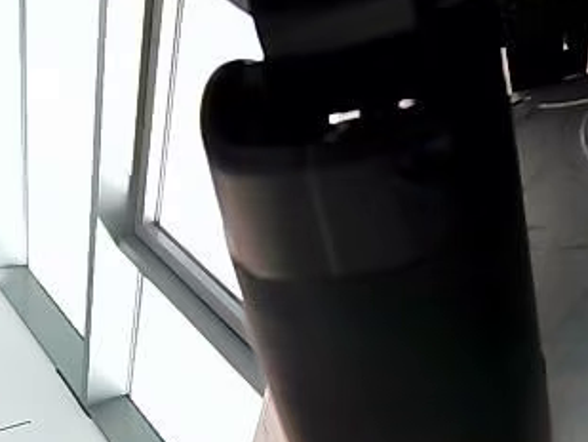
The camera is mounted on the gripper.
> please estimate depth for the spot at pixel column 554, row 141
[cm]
It's roughly 6cm from the lens.
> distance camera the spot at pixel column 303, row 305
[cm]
Depth: 6cm.
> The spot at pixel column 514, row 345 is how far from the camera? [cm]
Somewhere near 6cm.
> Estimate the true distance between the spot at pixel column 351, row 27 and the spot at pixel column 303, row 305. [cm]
Just about 3cm.
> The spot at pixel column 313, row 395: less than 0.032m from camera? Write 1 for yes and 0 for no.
0
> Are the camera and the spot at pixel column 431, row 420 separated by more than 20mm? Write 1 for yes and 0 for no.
1
